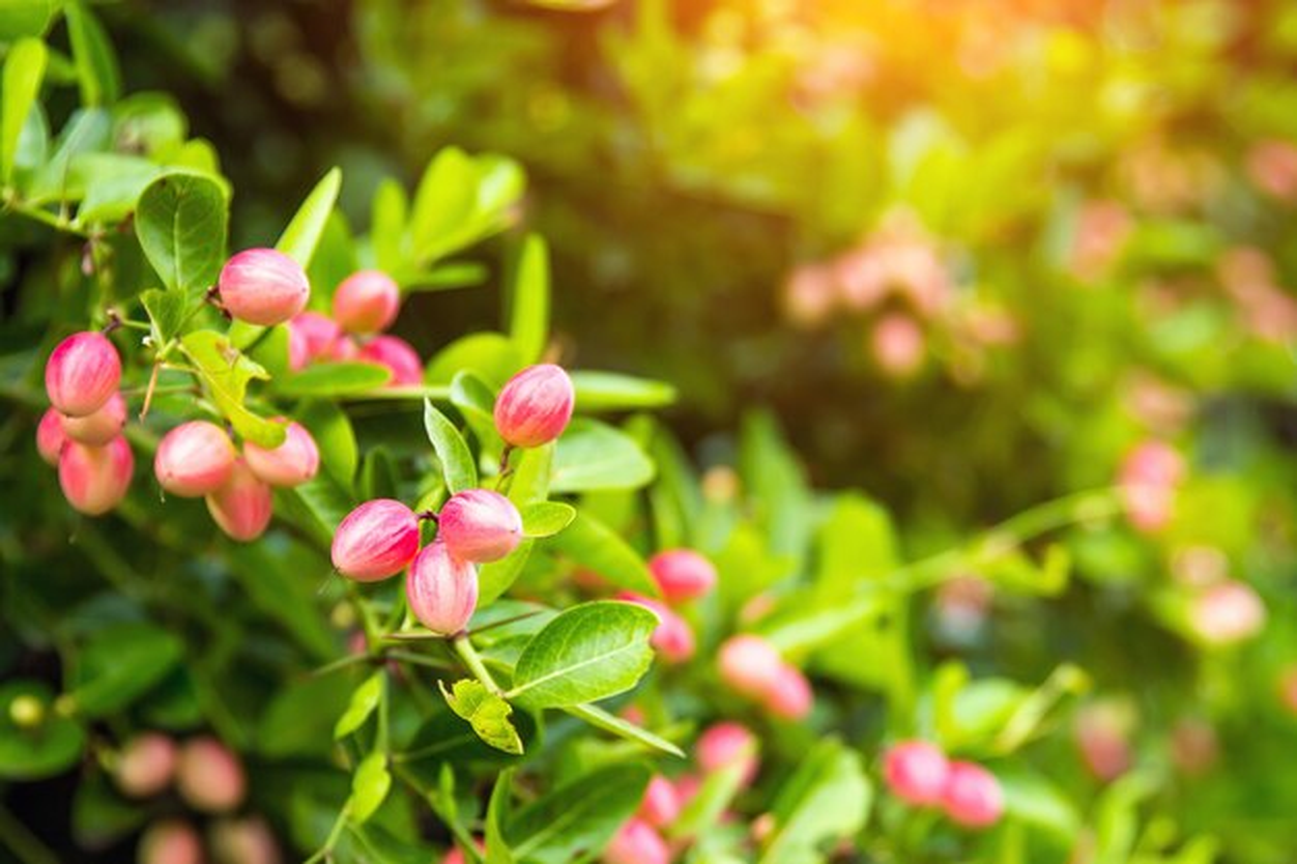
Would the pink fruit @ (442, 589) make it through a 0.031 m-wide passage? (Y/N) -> Y
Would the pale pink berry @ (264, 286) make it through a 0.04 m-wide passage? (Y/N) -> Y
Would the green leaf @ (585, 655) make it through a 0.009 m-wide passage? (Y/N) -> N
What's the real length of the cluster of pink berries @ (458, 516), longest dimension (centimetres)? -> 5.6 cm
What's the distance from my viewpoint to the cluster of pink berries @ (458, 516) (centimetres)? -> 43.7 cm
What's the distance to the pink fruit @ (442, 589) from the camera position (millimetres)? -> 439 mm
